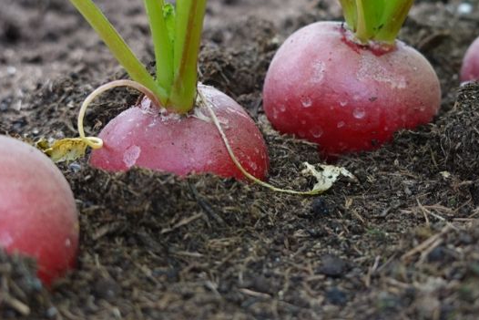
**Tell me how long the radish growing in soil at pixel <348, 89> is, end to end. I need it in inches. Return JSON.**
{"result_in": 1.3}

